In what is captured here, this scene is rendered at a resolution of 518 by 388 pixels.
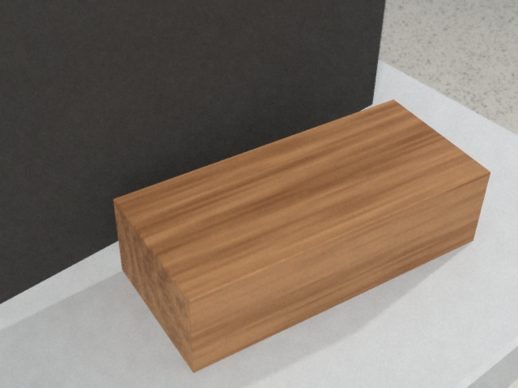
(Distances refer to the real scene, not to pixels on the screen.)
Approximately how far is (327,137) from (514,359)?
104 mm

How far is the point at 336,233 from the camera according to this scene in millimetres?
266

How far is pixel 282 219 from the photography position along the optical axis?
27.1cm

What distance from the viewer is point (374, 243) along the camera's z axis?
0.914 ft

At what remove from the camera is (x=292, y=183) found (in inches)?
11.24

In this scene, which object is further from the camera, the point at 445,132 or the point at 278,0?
the point at 445,132

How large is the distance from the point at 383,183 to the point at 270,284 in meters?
0.058

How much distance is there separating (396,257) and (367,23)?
0.375 feet

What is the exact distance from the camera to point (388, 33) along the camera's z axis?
2099mm

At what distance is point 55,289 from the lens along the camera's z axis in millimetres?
292

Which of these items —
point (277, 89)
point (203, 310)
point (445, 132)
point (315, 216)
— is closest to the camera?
point (203, 310)

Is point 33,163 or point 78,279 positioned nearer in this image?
point 33,163

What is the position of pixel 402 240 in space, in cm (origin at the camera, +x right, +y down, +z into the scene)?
(5.1, 1.6, 28.7)

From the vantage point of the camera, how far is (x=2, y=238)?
272 millimetres

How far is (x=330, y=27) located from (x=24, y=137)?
0.140 metres

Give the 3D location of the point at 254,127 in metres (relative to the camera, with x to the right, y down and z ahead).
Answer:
(-0.002, -0.027, 0.335)

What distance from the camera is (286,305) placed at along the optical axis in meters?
0.271

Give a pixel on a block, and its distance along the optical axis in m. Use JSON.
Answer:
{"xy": [295, 228], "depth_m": 0.267}
